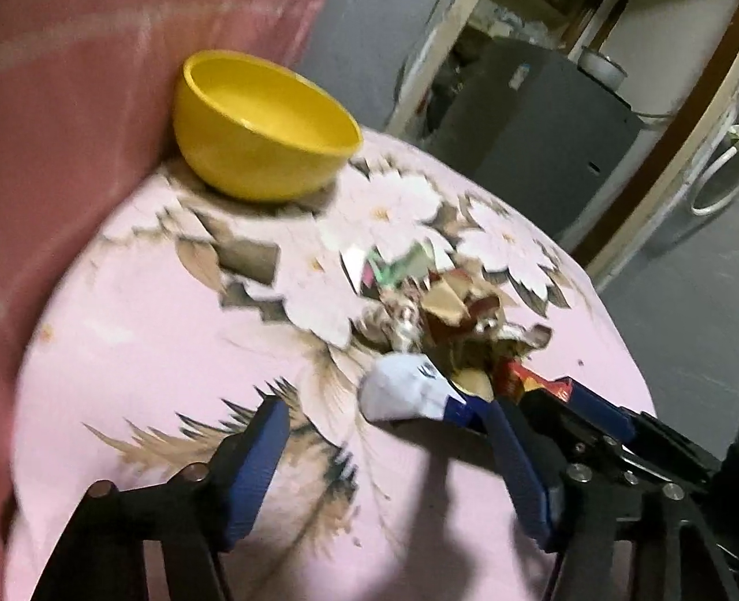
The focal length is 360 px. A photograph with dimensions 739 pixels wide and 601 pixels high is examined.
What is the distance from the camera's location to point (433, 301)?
0.163 metres

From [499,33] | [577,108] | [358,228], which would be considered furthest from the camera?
[499,33]

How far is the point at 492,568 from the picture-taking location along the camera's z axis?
0.373 feet

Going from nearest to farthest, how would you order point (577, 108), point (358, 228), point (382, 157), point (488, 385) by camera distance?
point (488, 385) < point (358, 228) < point (382, 157) < point (577, 108)

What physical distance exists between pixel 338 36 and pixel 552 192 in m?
0.907

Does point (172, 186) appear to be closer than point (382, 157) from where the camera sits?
Yes

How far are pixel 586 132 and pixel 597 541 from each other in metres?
1.245

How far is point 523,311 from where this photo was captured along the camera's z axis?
0.260 m

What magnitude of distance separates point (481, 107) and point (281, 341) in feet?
4.051

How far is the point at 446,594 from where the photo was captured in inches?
4.00

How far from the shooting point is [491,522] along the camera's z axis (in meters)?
0.128

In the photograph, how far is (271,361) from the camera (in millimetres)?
141

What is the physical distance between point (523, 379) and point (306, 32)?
0.488m

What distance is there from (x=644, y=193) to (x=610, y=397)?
2.759 feet

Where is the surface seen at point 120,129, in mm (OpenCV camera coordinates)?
(-131, -90, 136)

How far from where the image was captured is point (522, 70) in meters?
0.865

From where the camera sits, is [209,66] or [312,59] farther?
[312,59]

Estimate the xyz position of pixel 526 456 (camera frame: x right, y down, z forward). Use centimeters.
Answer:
(4.1, 4.0, 7.9)

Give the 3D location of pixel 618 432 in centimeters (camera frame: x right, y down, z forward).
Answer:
(13.7, 7.2, 15.0)

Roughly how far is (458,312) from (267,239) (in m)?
0.116

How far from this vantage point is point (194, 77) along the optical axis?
0.182m

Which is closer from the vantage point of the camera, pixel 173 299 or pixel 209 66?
pixel 173 299

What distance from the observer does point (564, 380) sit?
0.177 metres
